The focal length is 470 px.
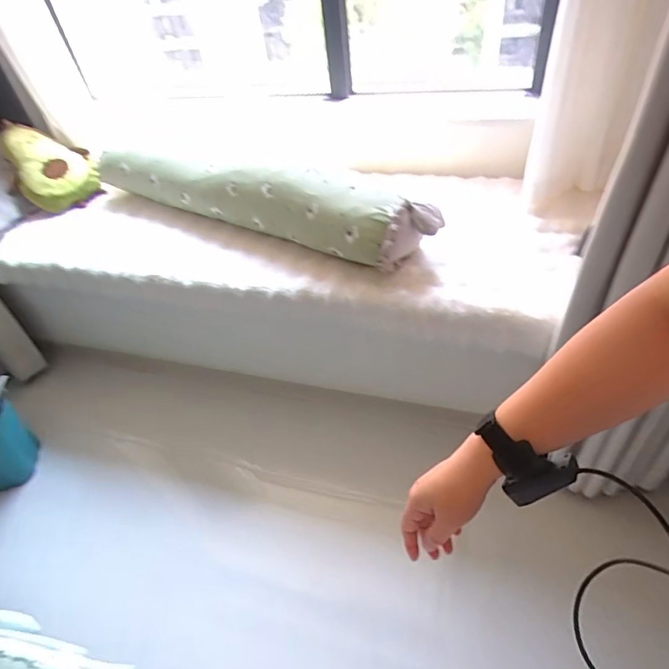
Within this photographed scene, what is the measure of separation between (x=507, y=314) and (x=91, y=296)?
3.633 feet

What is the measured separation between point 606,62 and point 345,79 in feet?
4.00

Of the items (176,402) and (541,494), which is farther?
(176,402)

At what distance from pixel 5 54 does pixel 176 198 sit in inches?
26.09

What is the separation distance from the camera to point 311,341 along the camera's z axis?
111.1 centimetres

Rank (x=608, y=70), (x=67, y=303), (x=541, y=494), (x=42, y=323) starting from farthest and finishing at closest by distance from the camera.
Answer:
(x=42, y=323) → (x=67, y=303) → (x=608, y=70) → (x=541, y=494)

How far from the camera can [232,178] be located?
123.2 centimetres

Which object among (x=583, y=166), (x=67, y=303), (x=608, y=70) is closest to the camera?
(x=608, y=70)

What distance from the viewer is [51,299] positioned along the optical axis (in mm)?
1425

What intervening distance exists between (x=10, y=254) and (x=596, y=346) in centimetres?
151.8

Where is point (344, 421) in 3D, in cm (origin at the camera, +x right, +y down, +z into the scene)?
(3.1, 28.3, 152.2)

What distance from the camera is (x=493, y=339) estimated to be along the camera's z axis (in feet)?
3.42

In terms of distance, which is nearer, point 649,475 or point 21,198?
point 649,475

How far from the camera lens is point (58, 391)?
1.67 m

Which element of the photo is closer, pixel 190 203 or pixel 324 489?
pixel 190 203

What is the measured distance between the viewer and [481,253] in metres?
1.14

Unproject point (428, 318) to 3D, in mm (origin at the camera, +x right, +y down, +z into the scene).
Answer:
(213, -37, 1063)

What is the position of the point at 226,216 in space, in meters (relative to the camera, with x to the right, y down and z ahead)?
(-0.302, -0.331, 1.316)

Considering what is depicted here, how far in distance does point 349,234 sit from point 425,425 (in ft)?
2.23

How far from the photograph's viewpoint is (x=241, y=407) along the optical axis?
5.176 feet

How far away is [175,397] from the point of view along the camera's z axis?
1.64 m

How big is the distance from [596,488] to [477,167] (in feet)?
3.01

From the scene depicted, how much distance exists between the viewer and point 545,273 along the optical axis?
1106mm
